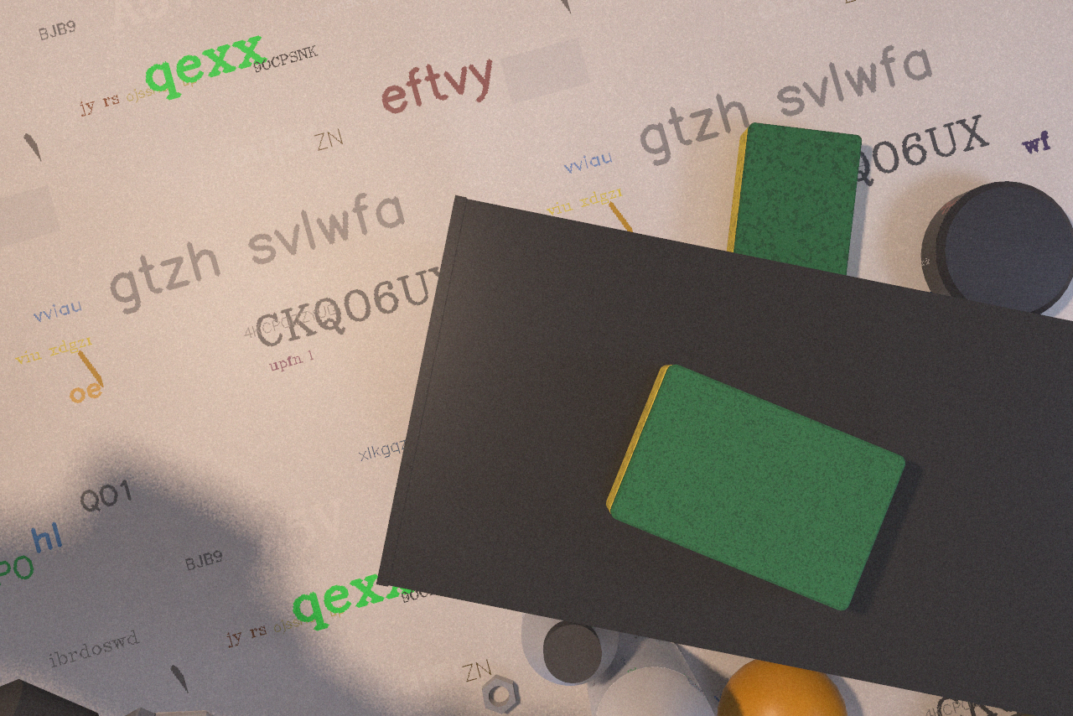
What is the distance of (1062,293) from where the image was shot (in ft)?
2.267

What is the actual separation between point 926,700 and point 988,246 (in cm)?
28.3

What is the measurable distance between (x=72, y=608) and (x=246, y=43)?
1.209ft

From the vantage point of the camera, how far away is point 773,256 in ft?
2.259

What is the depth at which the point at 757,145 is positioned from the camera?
69.0 cm

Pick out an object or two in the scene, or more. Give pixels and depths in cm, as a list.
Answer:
- can (1000, 247): 68.8 cm

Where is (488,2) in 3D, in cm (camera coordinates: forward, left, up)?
(72.4, 3.0, 22.3)

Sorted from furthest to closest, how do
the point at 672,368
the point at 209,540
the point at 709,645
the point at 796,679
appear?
the point at 209,540, the point at 796,679, the point at 709,645, the point at 672,368

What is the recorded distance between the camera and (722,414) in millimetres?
463

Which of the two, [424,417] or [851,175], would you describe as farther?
[851,175]

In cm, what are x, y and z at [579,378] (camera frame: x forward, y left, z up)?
(49.5, -1.9, -0.9)

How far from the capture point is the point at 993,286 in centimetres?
68.8

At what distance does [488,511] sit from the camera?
49.4cm

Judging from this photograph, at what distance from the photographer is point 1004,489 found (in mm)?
496

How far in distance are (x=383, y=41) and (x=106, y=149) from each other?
0.186 metres

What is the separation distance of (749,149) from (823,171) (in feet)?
0.153

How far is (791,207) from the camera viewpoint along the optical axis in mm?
689

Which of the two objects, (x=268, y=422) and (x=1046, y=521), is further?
(x=268, y=422)
